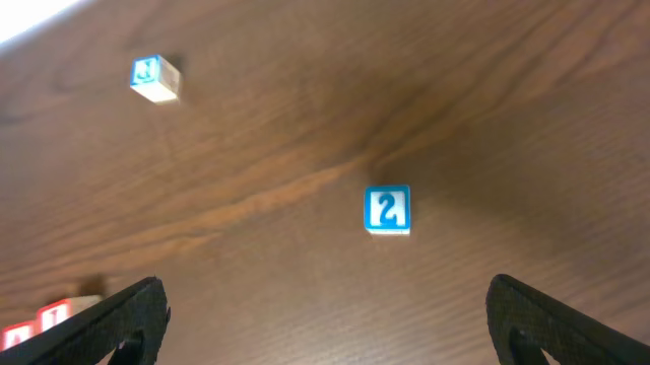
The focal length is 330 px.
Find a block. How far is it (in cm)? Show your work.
Pixel: (387, 206)
Opposite edges: (387, 186), (387, 234)
Size in the image = 234 - 186 = 48 px
True size ~ 3.2 cm
Distance = focal length * true size / size in the image = 330 * 3.2 / 48 = 22.0 cm
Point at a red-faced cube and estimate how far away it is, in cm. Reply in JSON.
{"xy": [59, 310], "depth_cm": 26.0}
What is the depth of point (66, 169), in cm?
33.8
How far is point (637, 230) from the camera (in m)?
0.203
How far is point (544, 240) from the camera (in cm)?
21.4
